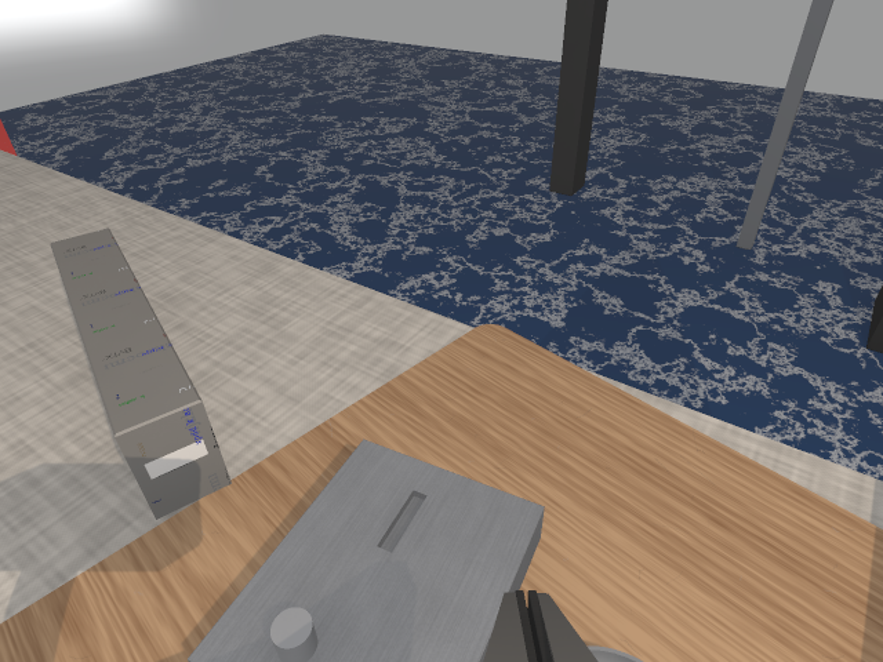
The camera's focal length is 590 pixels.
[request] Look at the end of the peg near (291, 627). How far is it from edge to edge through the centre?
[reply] 0.5 inches
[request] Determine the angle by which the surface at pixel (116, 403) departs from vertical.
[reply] 90°
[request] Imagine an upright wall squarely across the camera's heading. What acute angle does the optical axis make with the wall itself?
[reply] 54°
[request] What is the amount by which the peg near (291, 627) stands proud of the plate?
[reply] 0.4 inches
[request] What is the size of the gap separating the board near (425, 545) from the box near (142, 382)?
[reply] 1.9 inches
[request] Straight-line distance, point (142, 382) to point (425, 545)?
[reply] 4.9 inches
